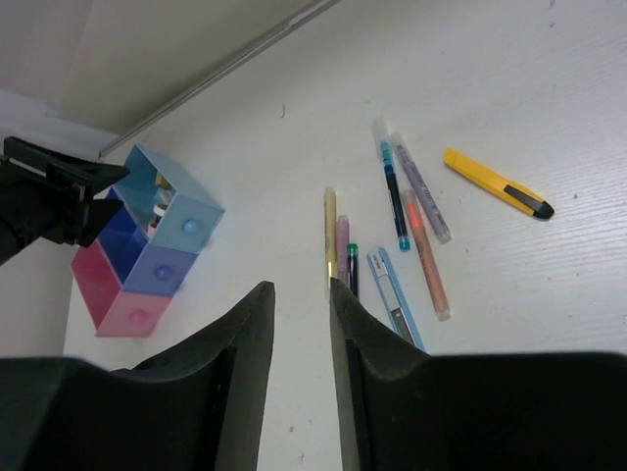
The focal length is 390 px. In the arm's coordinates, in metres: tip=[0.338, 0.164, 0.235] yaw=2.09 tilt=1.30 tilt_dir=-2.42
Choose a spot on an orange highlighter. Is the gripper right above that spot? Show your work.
Orange highlighter: at (436, 289)
Spot straight below the gripper: (464, 334)
Offset right in the picture ≈ -0.015 m
Offset up in the picture ≈ 0.037 m
Picture right, in the arm's axes = (cos(yaw), sin(yaw)) = (cos(2.09), sin(2.09)) = (-0.496, 0.868)
Picture up, in the arm's axes = (-sin(yaw), cos(yaw)) = (-0.868, -0.496)
Move = offset right × picture right + offset up × picture up = -0.015 × (-0.496, 0.868) + 0.037 × (-0.868, -0.496) = (-0.025, -0.031) m
Goal = tip + move = (0.338, 0.164) + (-0.025, -0.031) = (0.313, 0.133) m
Length of the move = √((-0.025)² + (-0.031)²) = 0.040 m
Lined up (within 0.02 m)? 0.040 ≥ 0.02, so no
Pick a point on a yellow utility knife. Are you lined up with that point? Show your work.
Yellow utility knife: at (507, 190)
Spot straight below the gripper: (464, 334)
Offset right in the picture ≈ 0.053 m
Offset up in the picture ≈ 0.105 m
Picture right, in the arm's axes = (cos(yaw), sin(yaw)) = (cos(2.09), sin(2.09)) = (-0.496, 0.868)
Picture up, in the arm's axes = (-sin(yaw), cos(yaw)) = (-0.868, -0.496)
Move = offset right × picture right + offset up × picture up = 0.053 × (-0.496, 0.868) + 0.105 × (-0.868, -0.496) = (-0.117, -0.006) m
Goal = tip + move = (0.338, 0.164) + (-0.117, -0.006) = (0.221, 0.158) m
Length of the move = √((-0.117)² + (-0.006)²) = 0.117 m
Lined up (within 0.02 m)? 0.117 ≥ 0.02, so no
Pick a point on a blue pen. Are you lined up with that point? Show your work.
Blue pen: at (379, 127)
Spot straight below the gripper: (464, 334)
Offset right in the picture ≈ -0.051 m
Offset up in the picture ≈ 0.212 m
Picture right, in the arm's axes = (cos(yaw), sin(yaw)) = (cos(2.09), sin(2.09)) = (-0.496, 0.868)
Picture up, in the arm's axes = (-sin(yaw), cos(yaw)) = (-0.868, -0.496)
Move = offset right × picture right + offset up × picture up = -0.051 × (-0.496, 0.868) + 0.212 × (-0.868, -0.496) = (-0.159, -0.149) m
Goal = tip + move = (0.338, 0.164) + (-0.159, -0.149) = (0.179, 0.015) m
Length of the move = √((-0.159)² + (-0.149)²) = 0.218 m
Lined up (within 0.02 m)? 0.218 ≥ 0.02, so no
